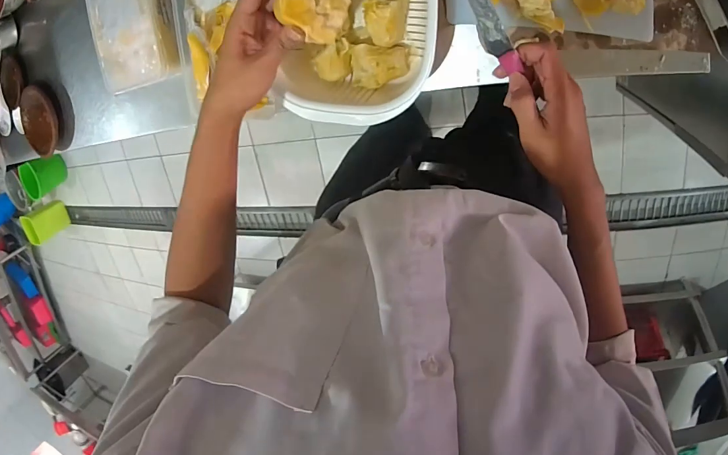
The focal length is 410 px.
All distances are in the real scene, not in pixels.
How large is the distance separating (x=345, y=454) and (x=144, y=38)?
25.22 inches

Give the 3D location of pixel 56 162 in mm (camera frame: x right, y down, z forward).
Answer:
(-2001, -367, 2071)

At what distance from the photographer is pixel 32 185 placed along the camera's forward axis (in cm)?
181.4

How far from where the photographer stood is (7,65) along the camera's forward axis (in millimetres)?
756

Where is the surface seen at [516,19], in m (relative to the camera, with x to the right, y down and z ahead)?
(0.205, -0.254, 0.441)

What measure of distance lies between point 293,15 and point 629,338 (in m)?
0.475

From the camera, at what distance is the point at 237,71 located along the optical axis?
347mm

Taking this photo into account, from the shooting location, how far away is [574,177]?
34.4 centimetres

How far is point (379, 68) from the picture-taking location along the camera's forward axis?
1.572 ft

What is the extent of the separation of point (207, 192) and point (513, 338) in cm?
31.6

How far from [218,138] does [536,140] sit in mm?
311

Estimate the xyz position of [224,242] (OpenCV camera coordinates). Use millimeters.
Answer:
(-151, 19, 426)

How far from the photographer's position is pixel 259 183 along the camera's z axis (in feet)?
5.591

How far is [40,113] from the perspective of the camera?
775 mm

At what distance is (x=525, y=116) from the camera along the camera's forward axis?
0.340 meters

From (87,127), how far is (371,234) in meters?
0.826

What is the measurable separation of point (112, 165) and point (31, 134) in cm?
125.4

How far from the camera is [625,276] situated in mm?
1074
